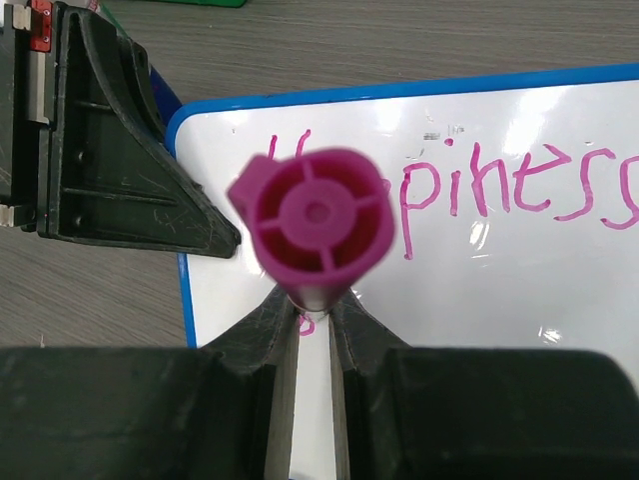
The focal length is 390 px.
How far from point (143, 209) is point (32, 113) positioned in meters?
0.059

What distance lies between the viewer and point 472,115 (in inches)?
6.16

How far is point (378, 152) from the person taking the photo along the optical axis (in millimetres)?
170

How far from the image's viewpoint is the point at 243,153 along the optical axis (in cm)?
18.9

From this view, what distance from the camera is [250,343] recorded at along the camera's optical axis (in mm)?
84

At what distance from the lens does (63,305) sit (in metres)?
0.343

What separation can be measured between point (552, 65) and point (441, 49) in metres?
0.091

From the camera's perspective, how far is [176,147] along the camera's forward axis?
0.652 feet

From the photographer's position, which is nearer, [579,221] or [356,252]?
[356,252]

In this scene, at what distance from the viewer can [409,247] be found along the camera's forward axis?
0.570 ft

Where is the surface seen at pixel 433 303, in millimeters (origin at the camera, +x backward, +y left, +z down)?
(-174, -50, 28)

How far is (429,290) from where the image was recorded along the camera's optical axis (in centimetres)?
17.4

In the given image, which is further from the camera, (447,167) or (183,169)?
(183,169)

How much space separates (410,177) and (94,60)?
5.66 inches

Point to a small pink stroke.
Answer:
(308, 322)

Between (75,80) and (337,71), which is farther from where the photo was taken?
(337,71)

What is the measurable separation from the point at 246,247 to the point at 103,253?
22.3cm

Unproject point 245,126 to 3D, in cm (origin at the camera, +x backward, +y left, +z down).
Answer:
(-18.6, 3.6, -5.4)
